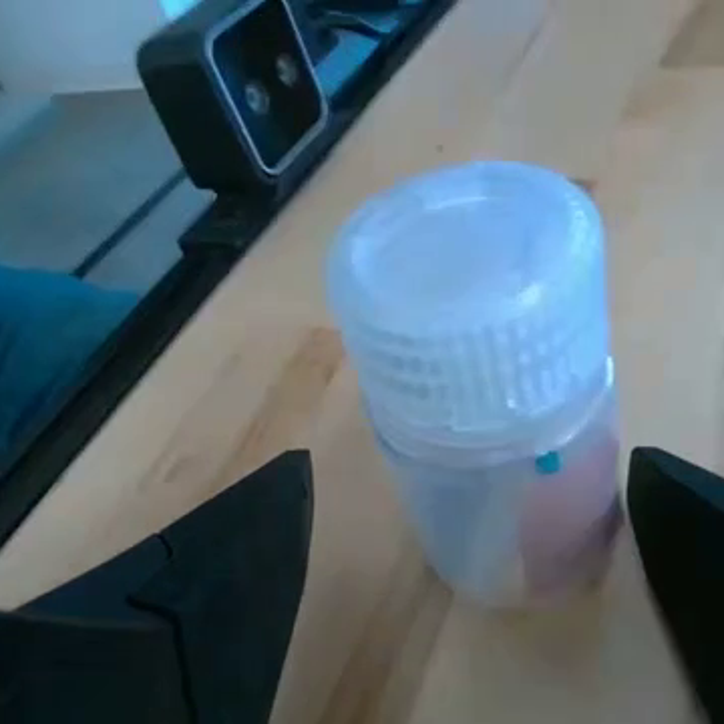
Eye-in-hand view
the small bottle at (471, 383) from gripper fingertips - 0.044 metres.
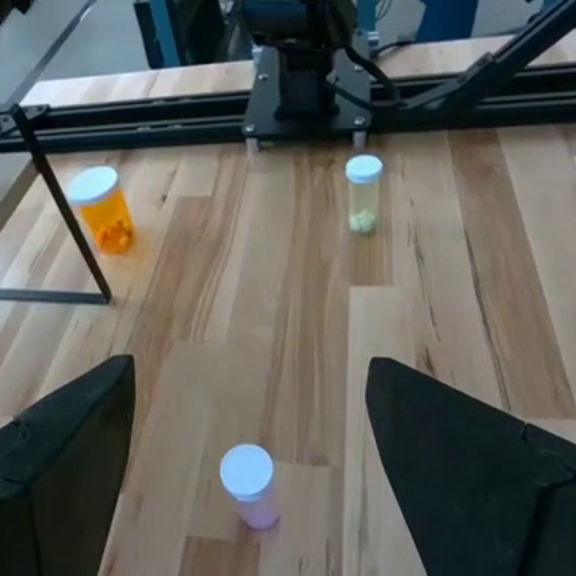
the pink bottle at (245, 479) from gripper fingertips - 0.157 metres.
